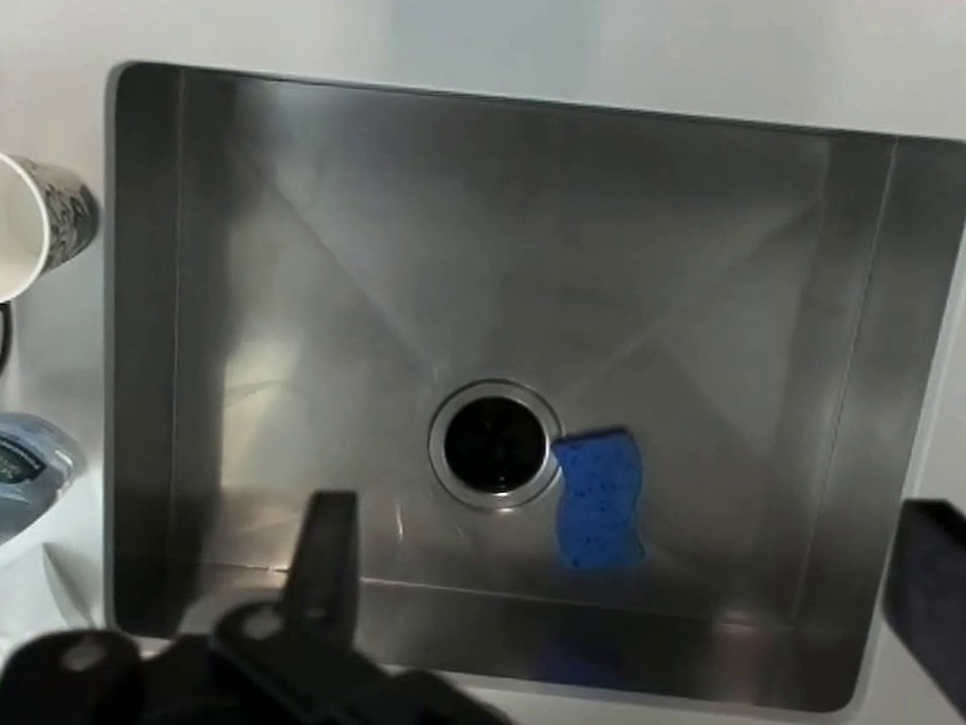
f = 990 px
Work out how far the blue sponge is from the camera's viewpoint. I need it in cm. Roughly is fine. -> About 85 cm from the camera.
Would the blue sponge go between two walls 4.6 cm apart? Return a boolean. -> false
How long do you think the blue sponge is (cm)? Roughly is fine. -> Roughly 12 cm.
